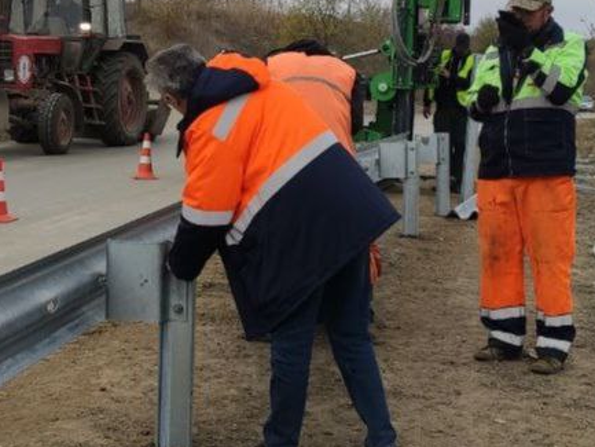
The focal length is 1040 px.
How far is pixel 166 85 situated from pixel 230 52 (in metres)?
0.30

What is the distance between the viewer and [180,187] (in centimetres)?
1162

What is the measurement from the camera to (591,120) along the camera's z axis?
2620cm

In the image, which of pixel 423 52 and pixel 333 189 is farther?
pixel 423 52

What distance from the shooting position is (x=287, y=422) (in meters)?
3.73

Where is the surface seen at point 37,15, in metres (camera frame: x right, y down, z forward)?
(-3.80, -3.03, 14.84)

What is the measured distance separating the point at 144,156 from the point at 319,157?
354 inches

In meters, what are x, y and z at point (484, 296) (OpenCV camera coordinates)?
(0.93, 0.36, 5.33)

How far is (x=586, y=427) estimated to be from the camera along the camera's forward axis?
173 inches

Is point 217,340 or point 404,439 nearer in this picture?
point 404,439

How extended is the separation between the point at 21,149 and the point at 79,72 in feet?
4.84

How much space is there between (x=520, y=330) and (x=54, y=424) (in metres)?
2.33

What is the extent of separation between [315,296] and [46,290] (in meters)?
1.02

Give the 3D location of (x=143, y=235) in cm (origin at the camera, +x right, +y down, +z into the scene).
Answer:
(-58, 5, 392)

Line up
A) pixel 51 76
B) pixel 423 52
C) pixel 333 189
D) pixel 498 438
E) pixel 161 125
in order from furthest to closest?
pixel 161 125 → pixel 51 76 → pixel 423 52 → pixel 498 438 → pixel 333 189

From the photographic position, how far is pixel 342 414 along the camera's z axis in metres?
4.43

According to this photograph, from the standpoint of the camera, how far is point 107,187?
1133 cm

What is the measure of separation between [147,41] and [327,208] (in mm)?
35613

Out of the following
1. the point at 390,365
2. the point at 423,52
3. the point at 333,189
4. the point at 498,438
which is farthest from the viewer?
the point at 423,52

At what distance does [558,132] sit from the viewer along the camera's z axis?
5.13 meters

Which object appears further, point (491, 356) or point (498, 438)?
point (491, 356)

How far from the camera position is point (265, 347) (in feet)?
17.4

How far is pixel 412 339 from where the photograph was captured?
5.57m
